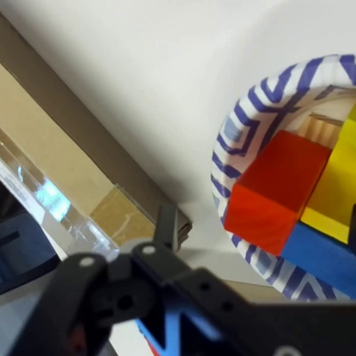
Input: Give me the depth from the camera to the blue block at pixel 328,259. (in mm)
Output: 184
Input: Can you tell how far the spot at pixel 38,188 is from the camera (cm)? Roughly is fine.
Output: 29
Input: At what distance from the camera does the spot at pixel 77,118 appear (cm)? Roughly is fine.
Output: 27
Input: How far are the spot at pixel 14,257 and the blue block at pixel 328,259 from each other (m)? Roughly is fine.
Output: 3.33
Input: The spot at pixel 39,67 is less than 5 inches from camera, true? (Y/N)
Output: N
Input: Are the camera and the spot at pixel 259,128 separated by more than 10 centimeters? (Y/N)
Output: Y
